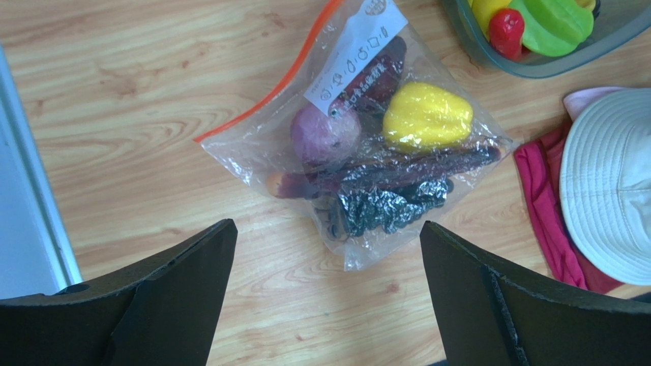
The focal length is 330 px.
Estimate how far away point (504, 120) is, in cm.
41.7
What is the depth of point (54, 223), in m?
0.368
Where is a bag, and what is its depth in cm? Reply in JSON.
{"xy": [366, 152], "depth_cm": 33.4}
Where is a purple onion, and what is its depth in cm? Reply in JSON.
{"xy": [325, 135], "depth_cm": 32.8}
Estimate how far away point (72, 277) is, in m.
0.375
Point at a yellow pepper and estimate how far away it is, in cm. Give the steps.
Pixel: (426, 114)
Endpoints: (388, 108), (468, 137)
Size in the image = √((468 − 388)² + (137 − 108)²) = 85 px
Real size ≈ 8.8 cm
Depth = focal length × real size / size in the image = 330 × 8.8 / 85 = 34.2 cm
